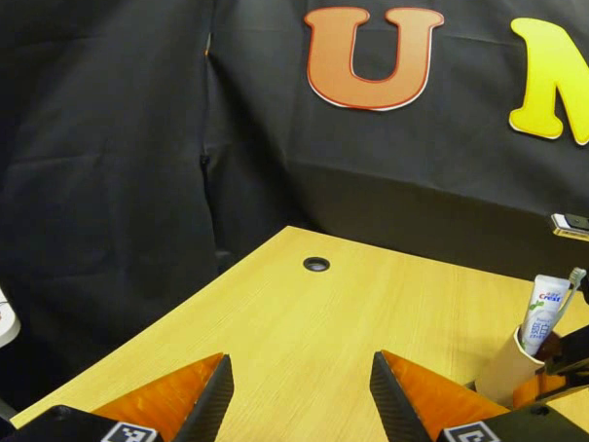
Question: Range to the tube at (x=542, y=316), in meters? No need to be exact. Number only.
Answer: 0.21

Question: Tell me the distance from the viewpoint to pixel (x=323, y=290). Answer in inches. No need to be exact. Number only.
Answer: 19

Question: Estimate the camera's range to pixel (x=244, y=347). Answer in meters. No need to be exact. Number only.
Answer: 0.36

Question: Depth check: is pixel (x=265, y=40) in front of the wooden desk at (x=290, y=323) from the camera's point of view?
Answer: No

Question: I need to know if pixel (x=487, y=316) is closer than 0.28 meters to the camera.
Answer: No

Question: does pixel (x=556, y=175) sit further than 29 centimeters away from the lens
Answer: Yes

